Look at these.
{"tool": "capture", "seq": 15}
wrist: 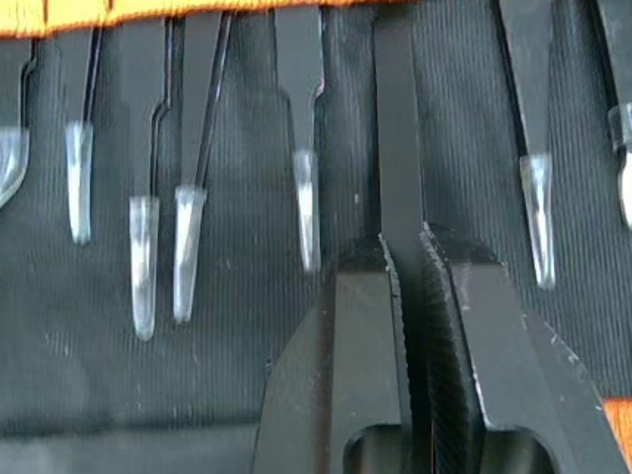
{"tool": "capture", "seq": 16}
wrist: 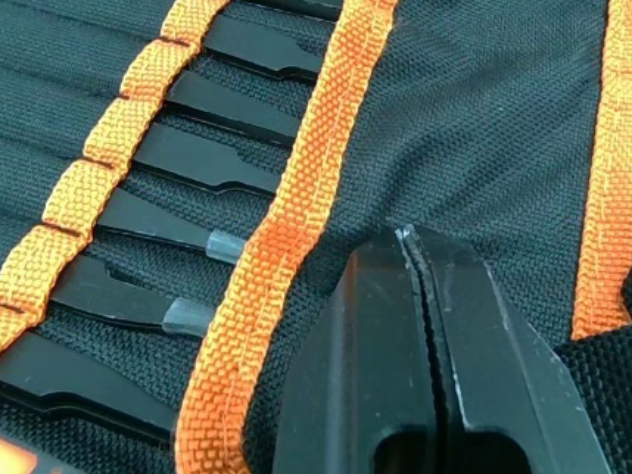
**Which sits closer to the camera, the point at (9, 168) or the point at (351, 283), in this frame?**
Should be the point at (351, 283).

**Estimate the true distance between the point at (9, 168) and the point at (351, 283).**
About 0.073m, straight-line.

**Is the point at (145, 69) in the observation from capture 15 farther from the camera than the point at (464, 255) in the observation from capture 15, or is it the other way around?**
The point at (145, 69) in the observation from capture 15, I'd say.

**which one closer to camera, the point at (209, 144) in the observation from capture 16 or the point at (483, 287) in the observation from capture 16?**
Going with the point at (483, 287) in the observation from capture 16.

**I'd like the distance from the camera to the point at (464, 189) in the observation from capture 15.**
The depth is 0.112m.

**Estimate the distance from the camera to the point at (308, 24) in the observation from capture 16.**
Looks like 0.121m.

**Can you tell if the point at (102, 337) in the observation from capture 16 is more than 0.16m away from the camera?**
no

